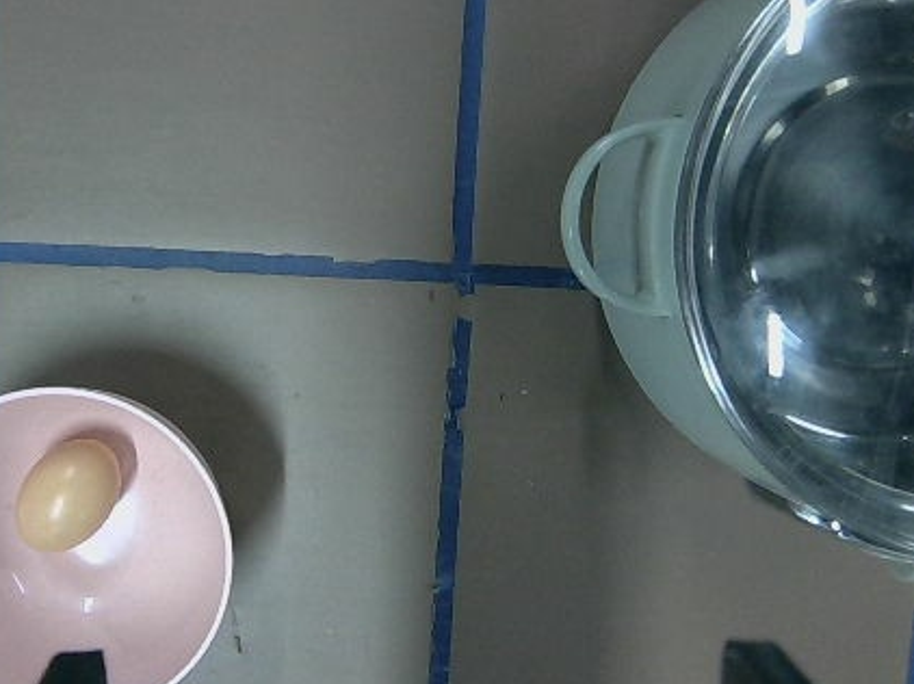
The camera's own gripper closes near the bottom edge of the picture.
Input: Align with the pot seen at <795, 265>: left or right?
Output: right
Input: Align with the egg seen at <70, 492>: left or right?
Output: left
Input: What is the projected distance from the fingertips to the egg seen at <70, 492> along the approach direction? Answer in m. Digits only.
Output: 0.295
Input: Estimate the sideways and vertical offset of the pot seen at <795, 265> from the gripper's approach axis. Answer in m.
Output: 0.190 right and 0.046 up
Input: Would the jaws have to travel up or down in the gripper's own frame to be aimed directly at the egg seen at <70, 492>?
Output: down
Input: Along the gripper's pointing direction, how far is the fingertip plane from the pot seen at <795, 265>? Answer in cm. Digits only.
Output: 28.9
